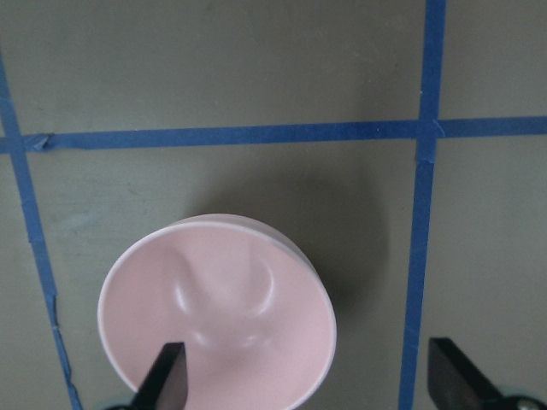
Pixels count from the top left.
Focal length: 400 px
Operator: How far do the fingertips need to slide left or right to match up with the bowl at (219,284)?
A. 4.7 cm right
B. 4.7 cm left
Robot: B. 4.7 cm left
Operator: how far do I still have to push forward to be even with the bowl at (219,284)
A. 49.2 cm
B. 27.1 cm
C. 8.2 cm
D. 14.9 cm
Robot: C. 8.2 cm
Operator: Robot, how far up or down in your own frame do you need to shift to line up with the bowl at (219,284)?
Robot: 0.2 cm up.
